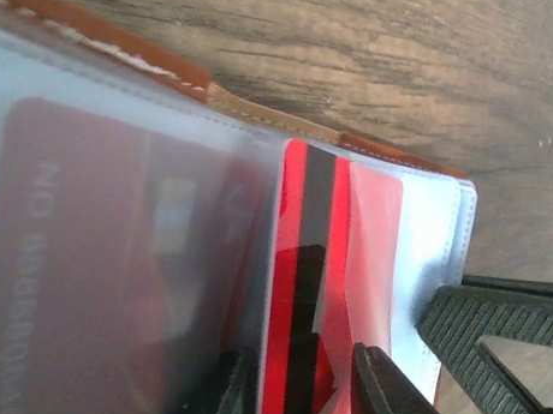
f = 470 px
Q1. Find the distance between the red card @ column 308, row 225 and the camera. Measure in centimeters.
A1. 8.6

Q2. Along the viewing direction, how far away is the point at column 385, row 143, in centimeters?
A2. 12.2

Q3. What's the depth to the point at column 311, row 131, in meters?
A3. 0.106

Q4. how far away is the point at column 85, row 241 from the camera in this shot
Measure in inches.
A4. 2.9

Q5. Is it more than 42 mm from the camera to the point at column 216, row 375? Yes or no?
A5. Yes

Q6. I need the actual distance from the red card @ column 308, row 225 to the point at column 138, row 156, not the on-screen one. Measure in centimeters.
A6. 3.2

